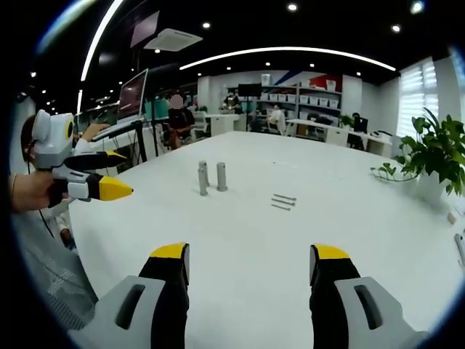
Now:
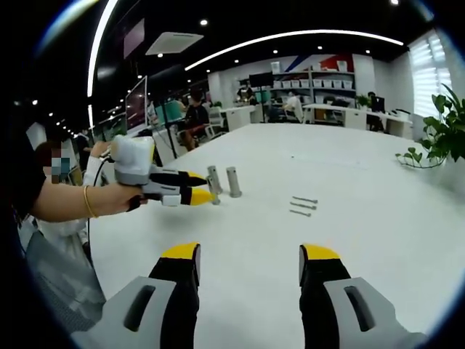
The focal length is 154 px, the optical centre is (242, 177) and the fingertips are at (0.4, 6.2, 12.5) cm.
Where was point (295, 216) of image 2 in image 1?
[276, 210]
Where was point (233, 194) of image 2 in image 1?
[220, 188]
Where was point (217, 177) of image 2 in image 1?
[206, 172]
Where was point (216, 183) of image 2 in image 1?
[205, 176]
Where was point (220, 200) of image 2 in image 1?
[207, 192]
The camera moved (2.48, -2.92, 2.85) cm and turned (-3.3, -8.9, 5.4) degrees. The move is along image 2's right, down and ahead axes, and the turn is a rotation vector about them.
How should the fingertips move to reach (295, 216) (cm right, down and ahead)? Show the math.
Same point in image 1: (276, 210)
Lens distortion: too large to triangulate
Estimated depth ≈ 25.3 cm
Right of the camera ≈ 9.4 cm
Down from the camera ≈ 6.9 cm
From the fingertips = (right, down, depth) - fingertips = (9.4, 6.9, 25.3) - (0.4, 6.2, 12.5) = (9.0, 0.7, 12.8) cm
Between the fingers? no
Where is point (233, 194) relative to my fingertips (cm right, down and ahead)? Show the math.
Same point in image 1: (220, 188)
Lens distortion: small
Without the rotation = (220, 188) rotated by (3.3, 8.9, -5.4) degrees = (245, 180)
Shift in y = 180 - 194 = -14 px
Pixels from centre = 180 - 177 = 3 px
Depth = (focal length × move down - pixels from centre × move ahead) / shift = (154 × (-2.92) - 3 × 2.85) / (-14) = (-449.68 - 8.55) / (-14) = -458.23 / (-14) = 32.7 cm
Right of the camera = (x - centre x) × depth / focal length = (233 - 242) × 32.7 / 154 = -1.9 cm
Down from the camera = (y - centre y) × depth / focal length = (194 - 177) × 32.7 / 154 = 3.6 cm
From the fingertips = (right, down, depth) - fingertips = (-1.9, 3.6, 32.7) - (0.4, 6.2, 12.5) = (-2.3, -2.6, 20.2) cm
Between the fingers? no
